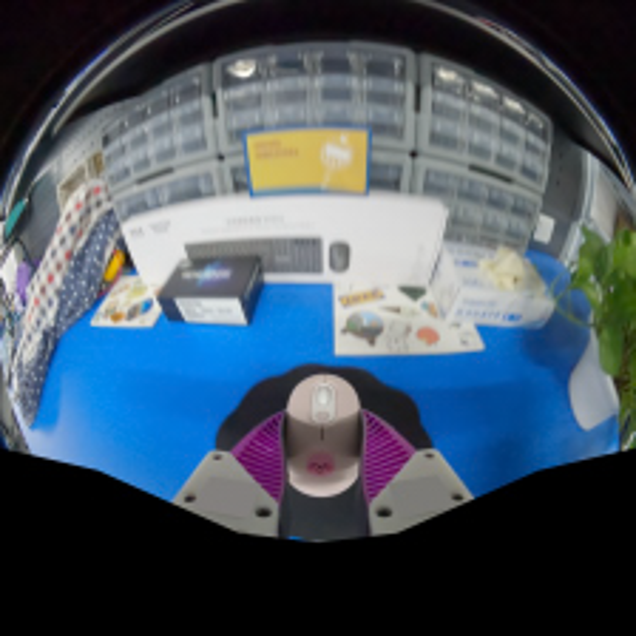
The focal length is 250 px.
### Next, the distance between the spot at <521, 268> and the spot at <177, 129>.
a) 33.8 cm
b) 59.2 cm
b) 59.2 cm

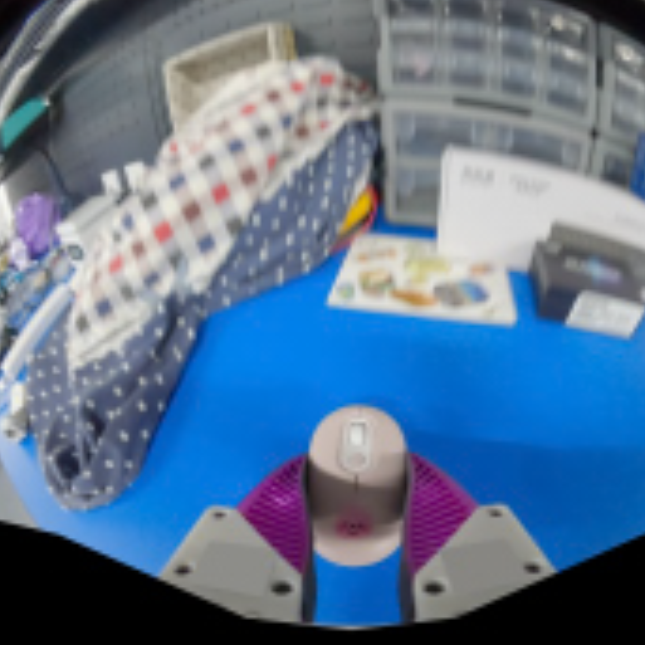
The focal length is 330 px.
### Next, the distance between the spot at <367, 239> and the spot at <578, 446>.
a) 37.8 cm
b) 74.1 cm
a) 37.8 cm

